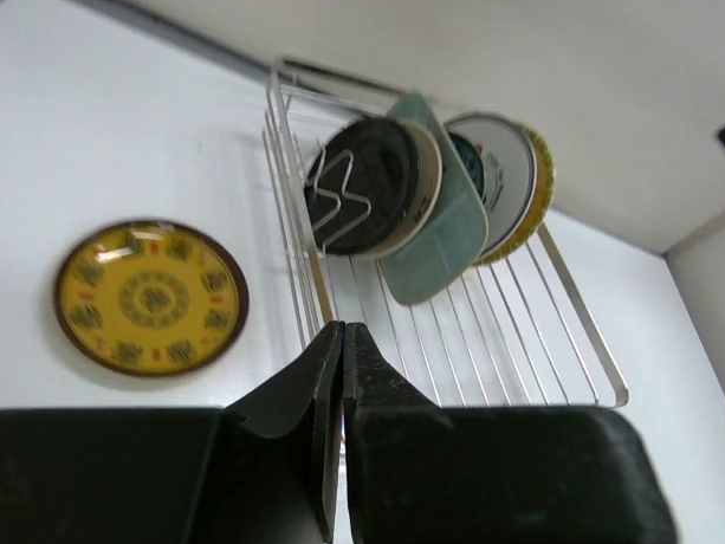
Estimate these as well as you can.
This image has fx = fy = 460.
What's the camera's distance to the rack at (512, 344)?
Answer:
about 57.2 cm
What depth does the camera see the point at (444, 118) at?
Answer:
about 70.3 cm
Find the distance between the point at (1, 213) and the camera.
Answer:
about 37.0 cm
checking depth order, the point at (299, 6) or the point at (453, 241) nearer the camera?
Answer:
the point at (453, 241)
